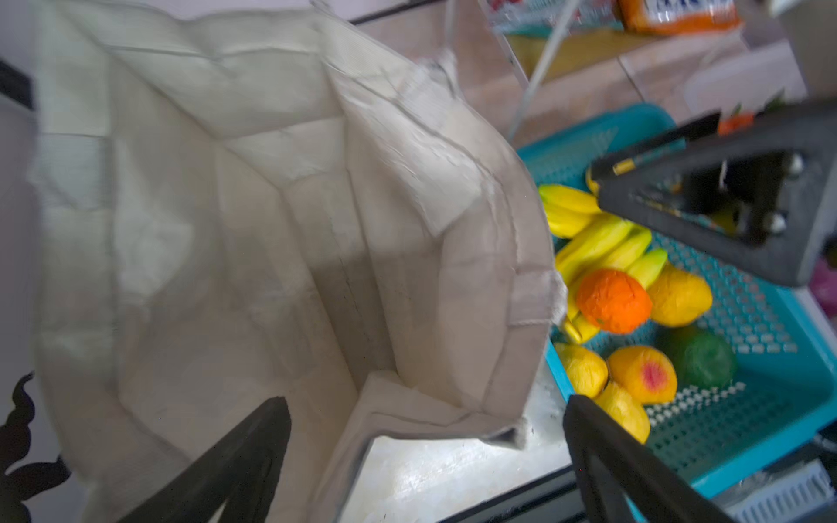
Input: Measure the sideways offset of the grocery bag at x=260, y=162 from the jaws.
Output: 15.4 centimetres to the left
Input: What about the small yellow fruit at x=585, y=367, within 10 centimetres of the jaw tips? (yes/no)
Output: No
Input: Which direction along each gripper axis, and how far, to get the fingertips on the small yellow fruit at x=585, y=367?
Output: 19.4 centimetres to the right; 18.1 centimetres down; 18.6 centimetres forward
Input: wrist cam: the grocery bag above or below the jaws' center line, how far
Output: 3.3 centimetres up
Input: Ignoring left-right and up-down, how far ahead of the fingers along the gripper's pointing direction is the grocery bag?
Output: Approximately 22.9 centimetres
